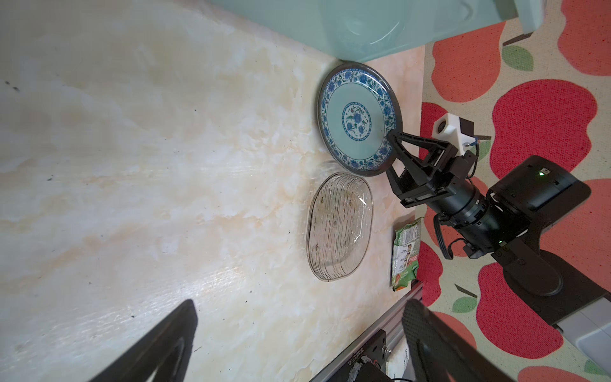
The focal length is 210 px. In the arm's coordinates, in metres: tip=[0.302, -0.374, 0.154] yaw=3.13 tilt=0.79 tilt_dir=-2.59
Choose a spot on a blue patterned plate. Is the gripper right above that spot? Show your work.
Blue patterned plate: at (358, 119)
Going straight down, the gripper lands at: (200, 235)
Offset right in the image ≈ 0.236 m
Offset up in the image ≈ 0.131 m
Image right, in the arm's axes = (cos(yaw), sin(yaw)) = (cos(3.13), sin(3.13)) = (-1.000, 0.012)
Image up, in the arm's axes = (-sin(yaw), cos(yaw)) = (-0.012, -1.000)
Move = offset right × image right + offset up × image up = 0.236 × (-1.000, 0.012) + 0.131 × (-0.012, -1.000) = (-0.238, -0.128) m
Goal = tip + move = (0.302, -0.374) + (-0.238, -0.128) = (0.064, -0.502) m
Length of the move = √((-0.238)² + (-0.128)²) = 0.270 m
Lined up (within 0.02 m)? 0.270 ≥ 0.02, so no
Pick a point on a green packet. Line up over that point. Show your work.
Green packet: at (407, 251)
Going straight down, the gripper lands at: (200, 235)
Offset right in the image ≈ 0.417 m
Offset up in the image ≈ -0.109 m
Image right, in the arm's axes = (cos(yaw), sin(yaw)) = (cos(3.13), sin(3.13)) = (-1.000, 0.012)
Image up, in the arm's axes = (-sin(yaw), cos(yaw)) = (-0.012, -1.000)
Move = offset right × image right + offset up × image up = 0.417 × (-1.000, 0.012) + (-0.109) × (-0.012, -1.000) = (-0.416, 0.114) m
Goal = tip + move = (0.302, -0.374) + (-0.416, 0.114) = (-0.114, -0.260) m
Length of the move = √((-0.416)² + 0.114²) = 0.431 m
Lined up before the move (within 0.02 m)? 0.431 ≥ 0.02, so no
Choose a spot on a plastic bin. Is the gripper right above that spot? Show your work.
Plastic bin: at (363, 26)
Going straight down, the gripper lands at: (200, 235)
Offset right in the image ≈ 0.135 m
Offset up in the image ≈ 0.190 m
Image right, in the arm's axes = (cos(yaw), sin(yaw)) = (cos(3.13), sin(3.13)) = (-1.000, 0.012)
Image up, in the arm's axes = (-sin(yaw), cos(yaw)) = (-0.012, -1.000)
Move = offset right × image right + offset up × image up = 0.135 × (-1.000, 0.012) + 0.190 × (-0.012, -1.000) = (-0.137, -0.188) m
Goal = tip + move = (0.302, -0.374) + (-0.137, -0.188) = (0.165, -0.562) m
Length of the move = √((-0.137)² + (-0.188)²) = 0.233 m
Lined up (within 0.02 m)? 0.233 ≥ 0.02, so no
